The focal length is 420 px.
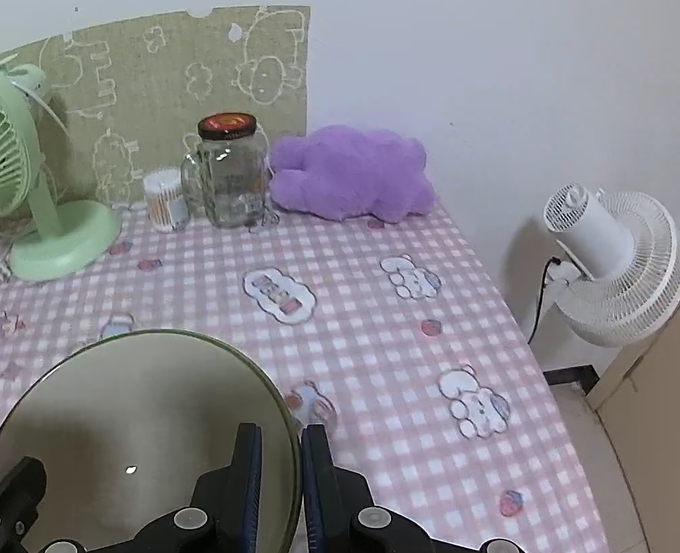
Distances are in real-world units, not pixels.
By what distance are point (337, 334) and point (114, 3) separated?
50.2 cm

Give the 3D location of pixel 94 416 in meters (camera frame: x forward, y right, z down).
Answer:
(0.138, -0.097, 0.054)

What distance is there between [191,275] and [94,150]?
0.272 metres

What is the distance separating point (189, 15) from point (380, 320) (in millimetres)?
449

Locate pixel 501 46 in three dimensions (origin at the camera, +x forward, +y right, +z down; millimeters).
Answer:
(543, 259, -360)

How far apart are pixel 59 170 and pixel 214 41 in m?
0.304

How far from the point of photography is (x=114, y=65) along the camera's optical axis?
45.2 centimetres

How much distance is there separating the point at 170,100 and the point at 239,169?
0.158m

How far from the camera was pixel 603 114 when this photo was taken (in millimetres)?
645

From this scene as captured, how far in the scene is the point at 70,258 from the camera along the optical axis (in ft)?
1.479

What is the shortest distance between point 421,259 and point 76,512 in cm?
47.1

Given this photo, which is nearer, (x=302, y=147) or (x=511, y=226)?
(x=302, y=147)

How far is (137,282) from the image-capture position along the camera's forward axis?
1.467 feet

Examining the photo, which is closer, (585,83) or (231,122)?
(231,122)

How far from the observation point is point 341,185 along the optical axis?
0.543 m

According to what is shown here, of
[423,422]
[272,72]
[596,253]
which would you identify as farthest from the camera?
[596,253]

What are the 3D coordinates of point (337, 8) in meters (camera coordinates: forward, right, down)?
(0.477, 0.011, -0.360)

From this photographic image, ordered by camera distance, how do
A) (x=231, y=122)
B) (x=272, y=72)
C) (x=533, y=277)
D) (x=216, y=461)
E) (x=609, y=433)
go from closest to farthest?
(x=216, y=461)
(x=231, y=122)
(x=272, y=72)
(x=533, y=277)
(x=609, y=433)

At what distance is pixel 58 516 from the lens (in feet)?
0.375

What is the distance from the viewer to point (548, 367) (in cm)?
122.8

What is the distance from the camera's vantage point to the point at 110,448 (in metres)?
0.138

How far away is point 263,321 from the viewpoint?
41.9 centimetres

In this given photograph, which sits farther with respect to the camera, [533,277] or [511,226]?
[533,277]
